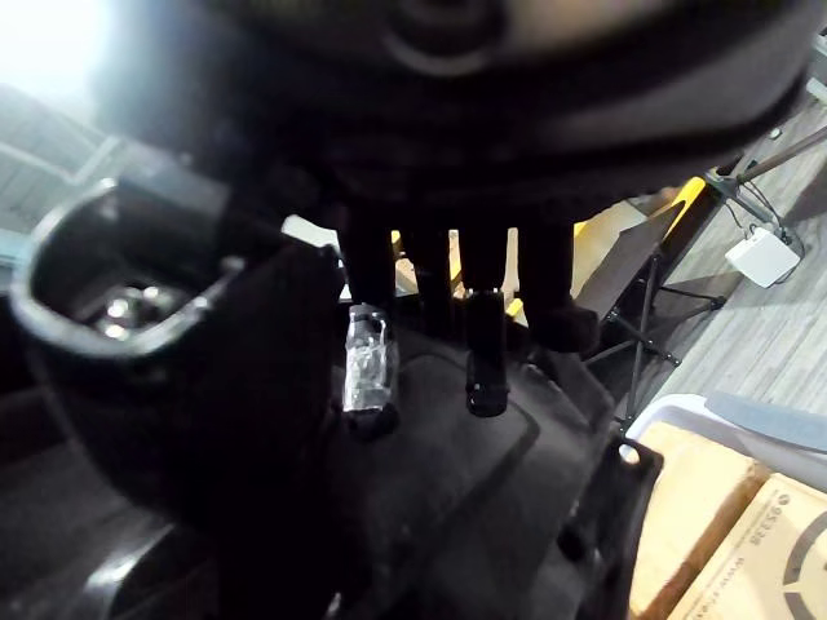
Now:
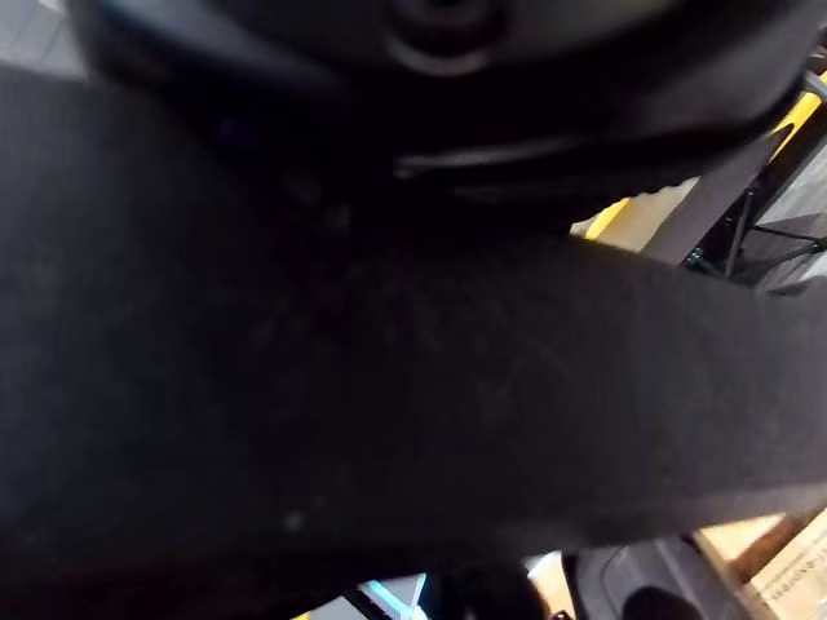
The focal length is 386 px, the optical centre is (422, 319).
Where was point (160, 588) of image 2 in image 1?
on the gripper
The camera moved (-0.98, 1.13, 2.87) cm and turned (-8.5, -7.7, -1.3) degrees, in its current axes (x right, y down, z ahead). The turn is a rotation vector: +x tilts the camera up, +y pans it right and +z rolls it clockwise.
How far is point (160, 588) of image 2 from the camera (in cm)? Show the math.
Same point in image 1: it moves with the camera, so can't triangulate
Depth by eye ≈ 4.2 cm
